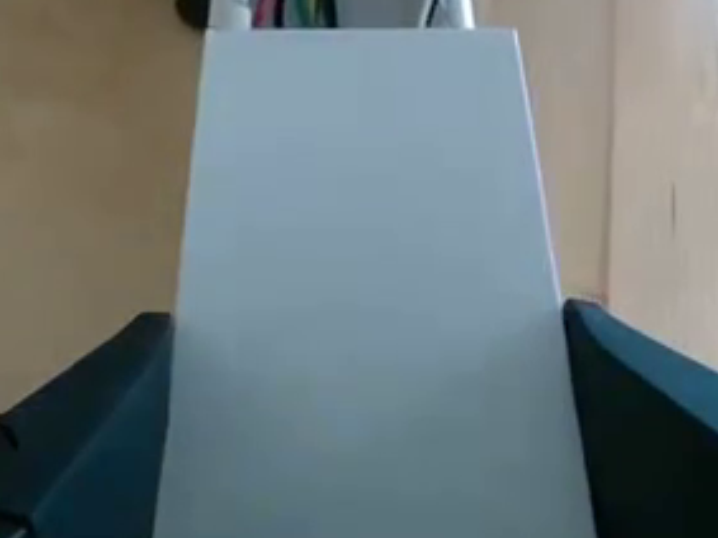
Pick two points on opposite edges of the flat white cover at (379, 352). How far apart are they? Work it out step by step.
Real span ≈ 4.4 cm
Edge pixels: (173, 352), (564, 352)
Apparent span = 564 - 173 = 391 px
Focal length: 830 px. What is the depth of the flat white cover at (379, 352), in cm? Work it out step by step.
Distance from the camera = focal length * real span / apparent span = 830 * 4.4 / 391 = 9.3 cm
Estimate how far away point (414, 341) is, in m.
0.094
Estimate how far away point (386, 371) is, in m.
0.092
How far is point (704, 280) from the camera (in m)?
0.191
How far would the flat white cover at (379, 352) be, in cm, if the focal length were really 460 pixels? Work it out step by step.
Distance from the camera = focal length * real span / apparent span = 460 * 4.4 / 391 = 5.2 cm
